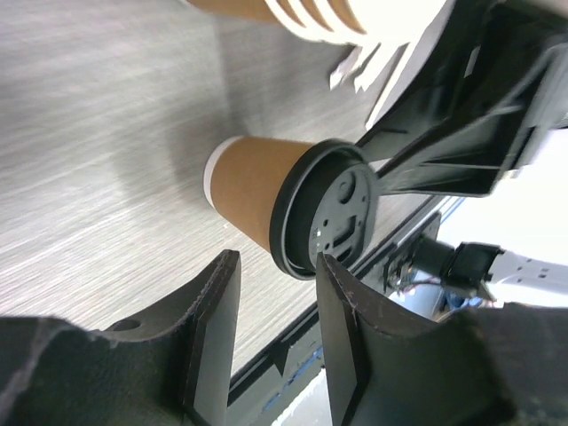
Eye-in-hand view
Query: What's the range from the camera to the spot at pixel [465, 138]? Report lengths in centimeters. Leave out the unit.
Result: 21.1
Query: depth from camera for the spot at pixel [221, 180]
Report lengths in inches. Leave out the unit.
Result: 9.1
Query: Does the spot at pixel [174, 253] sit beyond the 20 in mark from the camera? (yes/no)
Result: no
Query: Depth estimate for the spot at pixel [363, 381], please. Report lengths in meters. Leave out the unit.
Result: 0.068
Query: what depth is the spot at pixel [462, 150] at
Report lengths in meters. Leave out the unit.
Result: 0.218
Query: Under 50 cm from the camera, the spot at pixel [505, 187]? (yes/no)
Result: no
